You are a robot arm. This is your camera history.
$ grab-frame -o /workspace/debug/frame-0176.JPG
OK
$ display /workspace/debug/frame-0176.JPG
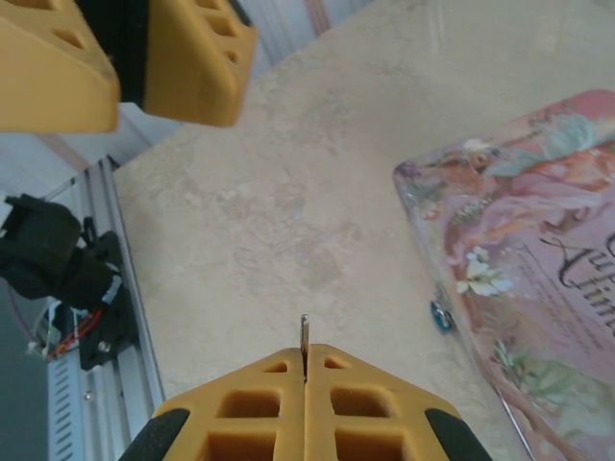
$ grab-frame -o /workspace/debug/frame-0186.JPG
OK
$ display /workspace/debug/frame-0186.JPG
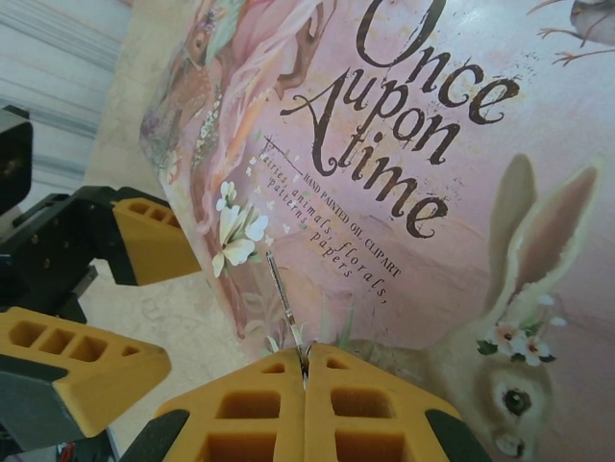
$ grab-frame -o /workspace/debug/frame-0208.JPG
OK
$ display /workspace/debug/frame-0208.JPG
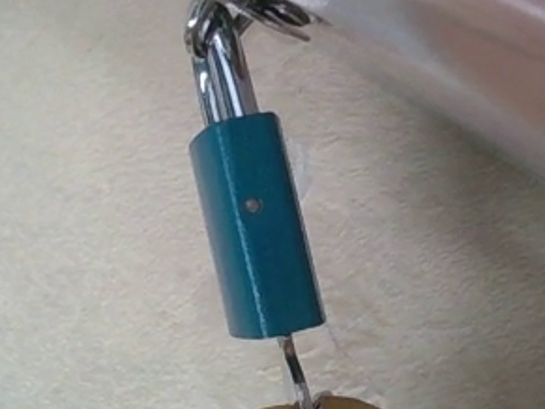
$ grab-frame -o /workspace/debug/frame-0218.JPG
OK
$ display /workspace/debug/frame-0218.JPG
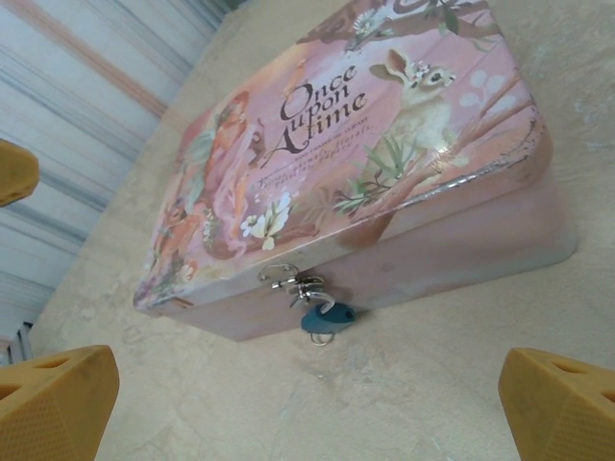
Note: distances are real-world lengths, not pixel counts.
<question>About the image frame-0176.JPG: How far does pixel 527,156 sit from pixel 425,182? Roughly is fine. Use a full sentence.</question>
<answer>Measured in 3D, the distance from pixel 425,182 to pixel 527,156 is 8 cm.</answer>
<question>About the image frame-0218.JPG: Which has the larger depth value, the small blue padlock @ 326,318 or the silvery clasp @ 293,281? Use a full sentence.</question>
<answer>When the small blue padlock @ 326,318 and the silvery clasp @ 293,281 are compared by camera distance, the farther is the small blue padlock.</answer>
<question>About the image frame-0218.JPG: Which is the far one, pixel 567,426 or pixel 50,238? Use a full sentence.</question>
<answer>Of the pair pixel 567,426 and pixel 50,238, the one farther out is pixel 50,238.</answer>
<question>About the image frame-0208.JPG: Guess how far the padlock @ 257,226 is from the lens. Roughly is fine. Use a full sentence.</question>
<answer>The camera is separated from the padlock @ 257,226 by 8 cm.</answer>
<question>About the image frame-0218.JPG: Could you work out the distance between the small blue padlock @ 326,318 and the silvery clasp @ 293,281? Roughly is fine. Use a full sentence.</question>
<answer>The distance from the small blue padlock @ 326,318 to the silvery clasp @ 293,281 is 4 cm.</answer>
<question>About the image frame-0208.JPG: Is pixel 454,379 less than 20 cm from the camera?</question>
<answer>yes</answer>
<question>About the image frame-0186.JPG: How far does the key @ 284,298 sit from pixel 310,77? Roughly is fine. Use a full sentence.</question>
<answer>In the real scene, pixel 310,77 and the key @ 284,298 are separated by 7 cm, point to point.</answer>
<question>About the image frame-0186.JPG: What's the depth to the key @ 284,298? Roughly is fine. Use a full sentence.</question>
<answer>Seen from the camera, the key @ 284,298 lies at a depth of 12 cm.</answer>
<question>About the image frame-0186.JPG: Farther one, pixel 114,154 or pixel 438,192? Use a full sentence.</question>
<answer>Comparing how far pixel 114,154 and pixel 438,192 are from the camera, the farther is pixel 114,154.</answer>
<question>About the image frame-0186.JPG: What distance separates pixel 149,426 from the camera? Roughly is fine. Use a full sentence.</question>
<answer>The image puts pixel 149,426 at a depth of 6 cm.</answer>
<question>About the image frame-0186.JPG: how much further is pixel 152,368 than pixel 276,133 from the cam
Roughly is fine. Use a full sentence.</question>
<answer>Relative to the camera, pixel 152,368 is deeper than pixel 276,133 by 2 cm.</answer>
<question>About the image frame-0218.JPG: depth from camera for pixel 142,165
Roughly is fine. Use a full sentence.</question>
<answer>Pixel 142,165 appears at a camera distance of 66 cm.</answer>
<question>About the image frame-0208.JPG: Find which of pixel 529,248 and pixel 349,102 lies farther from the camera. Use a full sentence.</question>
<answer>Between pixel 349,102 and pixel 529,248, the one that lies farther from the camera is pixel 349,102.</answer>
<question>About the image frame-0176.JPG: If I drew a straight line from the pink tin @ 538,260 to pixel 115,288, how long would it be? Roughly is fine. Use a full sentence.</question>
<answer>The 3D distance between the pink tin @ 538,260 and pixel 115,288 comes to 45 cm.</answer>
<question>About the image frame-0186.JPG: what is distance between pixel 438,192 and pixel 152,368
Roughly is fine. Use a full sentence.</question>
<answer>distance from pixel 438,192 to pixel 152,368 is roughly 13 cm</answer>
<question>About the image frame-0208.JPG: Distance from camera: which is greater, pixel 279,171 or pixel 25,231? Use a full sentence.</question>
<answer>Measured from the camera, the farther of pixel 279,171 and pixel 25,231 is pixel 25,231.</answer>
